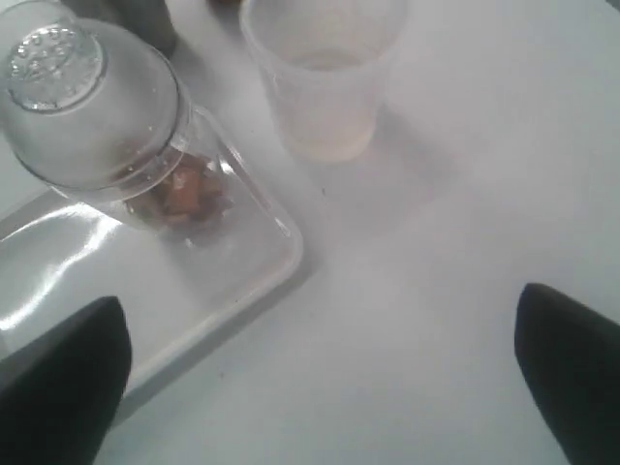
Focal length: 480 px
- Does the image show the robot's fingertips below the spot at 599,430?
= No
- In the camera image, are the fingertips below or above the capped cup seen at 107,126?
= Below
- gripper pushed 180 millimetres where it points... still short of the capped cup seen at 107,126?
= No
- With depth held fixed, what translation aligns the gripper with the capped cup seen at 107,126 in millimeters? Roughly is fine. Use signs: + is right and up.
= (-92, 33)
